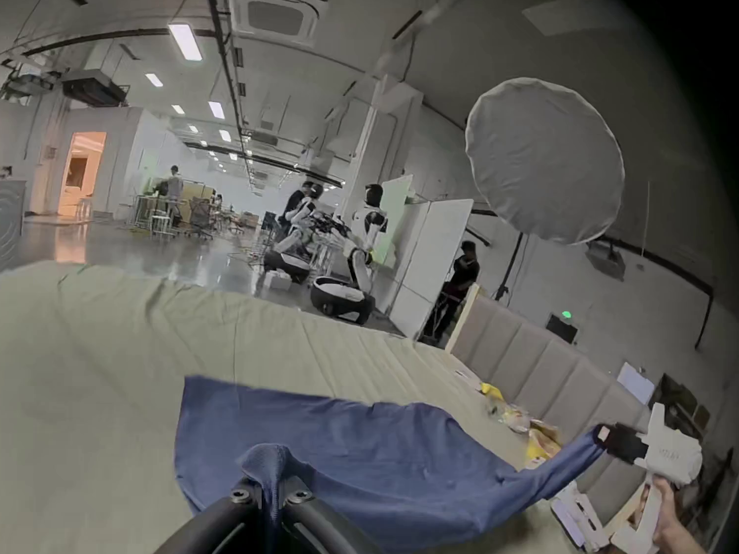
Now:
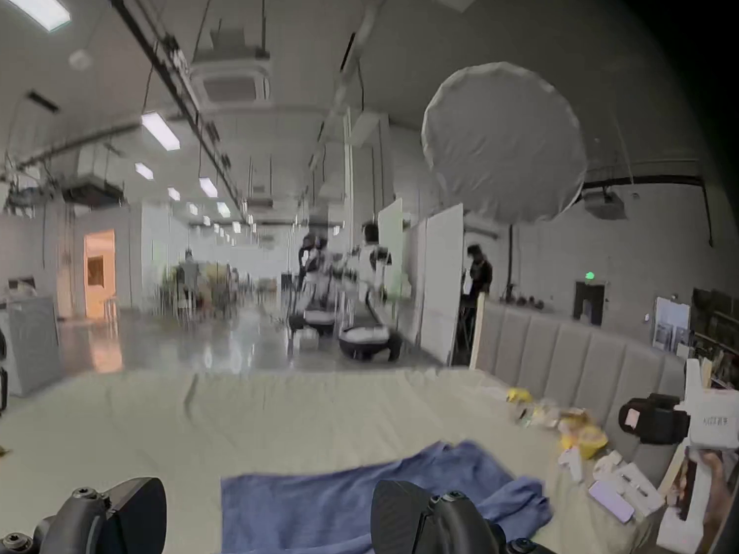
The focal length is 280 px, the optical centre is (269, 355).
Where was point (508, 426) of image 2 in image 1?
[480, 415]
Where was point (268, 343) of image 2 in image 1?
[237, 275]
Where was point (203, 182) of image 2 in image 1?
[212, 104]
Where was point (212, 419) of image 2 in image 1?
[176, 328]
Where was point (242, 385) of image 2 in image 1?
[213, 300]
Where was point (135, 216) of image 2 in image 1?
[131, 122]
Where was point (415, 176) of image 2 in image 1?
[428, 160]
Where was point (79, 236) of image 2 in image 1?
[68, 132]
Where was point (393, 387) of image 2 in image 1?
[372, 343]
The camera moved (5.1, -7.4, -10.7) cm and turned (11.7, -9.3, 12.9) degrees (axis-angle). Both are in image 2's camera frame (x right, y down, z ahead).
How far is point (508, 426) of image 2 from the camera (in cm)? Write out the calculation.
Match in image 1: (480, 415)
Lens distortion: too large to triangulate
Depth by eye ~ 66.1 cm
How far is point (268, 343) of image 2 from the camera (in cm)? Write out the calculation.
Match in image 1: (237, 275)
Lens distortion: small
Without the rotation = (237, 275) rotated by (-11.7, 9.3, -12.9) degrees = (273, 338)
Disparity in x = 273 - 268 = 5 px, too small to triangulate
Depth by eye ~ 404.3 cm
